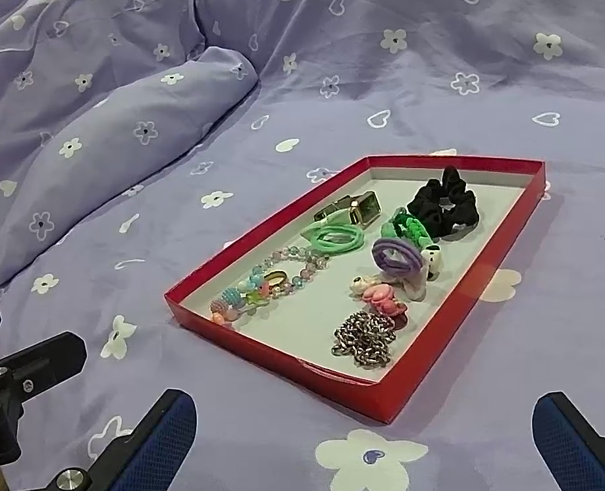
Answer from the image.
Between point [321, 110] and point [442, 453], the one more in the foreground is point [442, 453].
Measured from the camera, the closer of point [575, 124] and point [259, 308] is point [259, 308].
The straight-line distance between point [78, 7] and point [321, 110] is 65.0 cm.
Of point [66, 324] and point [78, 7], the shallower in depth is point [66, 324].
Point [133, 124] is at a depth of 67.6 cm.
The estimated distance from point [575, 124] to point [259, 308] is 41.4 cm.
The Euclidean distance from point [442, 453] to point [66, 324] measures 38.2 cm.
